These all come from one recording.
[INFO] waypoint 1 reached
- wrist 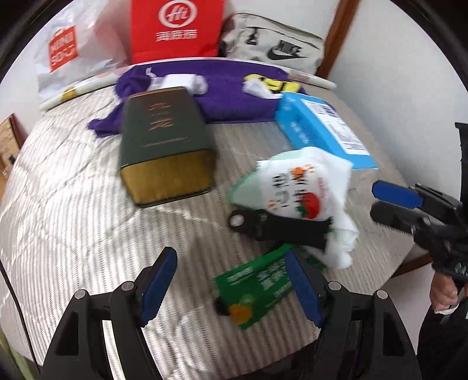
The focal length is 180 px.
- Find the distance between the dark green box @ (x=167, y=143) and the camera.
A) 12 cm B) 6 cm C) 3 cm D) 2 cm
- A
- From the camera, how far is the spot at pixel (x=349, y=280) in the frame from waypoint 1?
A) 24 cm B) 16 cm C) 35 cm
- B
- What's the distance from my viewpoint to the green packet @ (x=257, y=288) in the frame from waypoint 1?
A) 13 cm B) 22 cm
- A
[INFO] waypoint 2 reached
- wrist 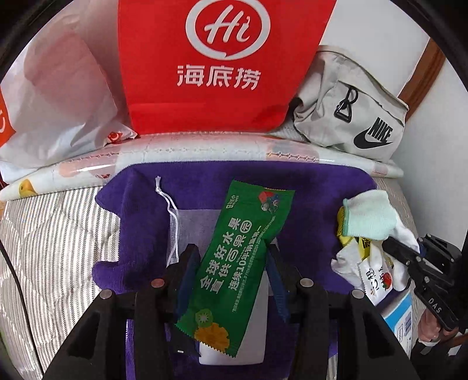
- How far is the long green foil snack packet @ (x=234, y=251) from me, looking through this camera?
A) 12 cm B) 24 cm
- A
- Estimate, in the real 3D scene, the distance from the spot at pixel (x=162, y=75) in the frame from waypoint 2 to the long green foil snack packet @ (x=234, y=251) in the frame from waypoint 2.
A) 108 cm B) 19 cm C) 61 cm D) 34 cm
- B
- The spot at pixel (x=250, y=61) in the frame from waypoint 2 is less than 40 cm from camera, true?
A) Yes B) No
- A
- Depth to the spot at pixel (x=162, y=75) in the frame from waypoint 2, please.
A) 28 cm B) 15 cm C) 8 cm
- B
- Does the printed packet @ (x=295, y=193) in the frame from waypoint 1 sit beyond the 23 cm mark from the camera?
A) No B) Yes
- A
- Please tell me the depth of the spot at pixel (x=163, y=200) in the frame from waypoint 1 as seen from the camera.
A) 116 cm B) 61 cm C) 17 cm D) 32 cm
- C
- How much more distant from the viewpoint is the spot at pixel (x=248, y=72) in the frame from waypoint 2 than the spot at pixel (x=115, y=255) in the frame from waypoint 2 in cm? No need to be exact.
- 2 cm.
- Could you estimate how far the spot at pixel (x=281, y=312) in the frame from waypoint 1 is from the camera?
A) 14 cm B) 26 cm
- A
